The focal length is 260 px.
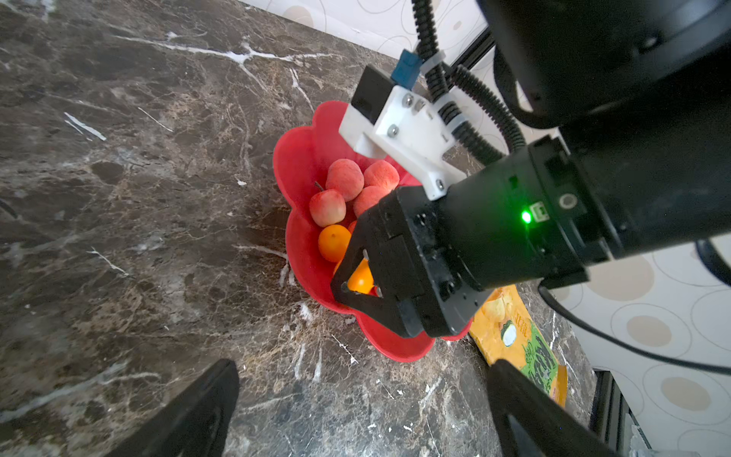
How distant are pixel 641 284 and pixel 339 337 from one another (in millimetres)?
620

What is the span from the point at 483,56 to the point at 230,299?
71.8 cm

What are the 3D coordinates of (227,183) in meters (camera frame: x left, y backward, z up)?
(0.117, -0.224, 0.036)

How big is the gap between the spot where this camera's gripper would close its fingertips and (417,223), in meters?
0.063

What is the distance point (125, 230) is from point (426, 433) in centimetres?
29.4

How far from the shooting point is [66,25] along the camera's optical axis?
0.198 m

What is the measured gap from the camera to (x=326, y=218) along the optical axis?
238 millimetres

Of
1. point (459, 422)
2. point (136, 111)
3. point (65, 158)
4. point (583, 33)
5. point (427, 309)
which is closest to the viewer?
point (583, 33)

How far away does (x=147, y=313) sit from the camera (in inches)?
6.38

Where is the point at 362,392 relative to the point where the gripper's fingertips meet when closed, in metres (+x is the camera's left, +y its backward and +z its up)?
(-0.001, -0.127, -0.083)

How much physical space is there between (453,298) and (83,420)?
0.197 m

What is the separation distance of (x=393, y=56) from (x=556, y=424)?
59.5cm

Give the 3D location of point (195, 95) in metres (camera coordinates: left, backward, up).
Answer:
(0.155, -0.238, 0.115)

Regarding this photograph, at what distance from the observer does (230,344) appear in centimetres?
18.1

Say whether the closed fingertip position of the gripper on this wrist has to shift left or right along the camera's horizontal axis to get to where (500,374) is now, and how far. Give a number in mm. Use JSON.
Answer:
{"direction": "right", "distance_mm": 47}

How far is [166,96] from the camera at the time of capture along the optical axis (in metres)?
0.222

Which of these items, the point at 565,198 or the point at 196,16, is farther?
the point at 196,16

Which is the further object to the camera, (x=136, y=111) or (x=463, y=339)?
(x=463, y=339)

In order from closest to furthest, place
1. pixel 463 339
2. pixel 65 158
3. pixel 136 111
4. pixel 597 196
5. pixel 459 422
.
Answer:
pixel 597 196 → pixel 65 158 → pixel 136 111 → pixel 459 422 → pixel 463 339

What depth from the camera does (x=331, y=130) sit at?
0.264 meters

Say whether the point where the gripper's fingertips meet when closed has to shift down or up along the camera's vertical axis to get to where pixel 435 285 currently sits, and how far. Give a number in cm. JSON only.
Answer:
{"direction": "up", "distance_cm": 2.7}

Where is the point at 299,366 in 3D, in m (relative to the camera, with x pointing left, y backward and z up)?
(0.049, -0.201, -0.102)

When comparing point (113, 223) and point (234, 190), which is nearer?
point (113, 223)

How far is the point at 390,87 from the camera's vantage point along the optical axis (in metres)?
0.148

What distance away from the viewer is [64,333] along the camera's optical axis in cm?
14.0

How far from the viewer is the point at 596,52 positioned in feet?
0.225

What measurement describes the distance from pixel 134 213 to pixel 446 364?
1.038 ft
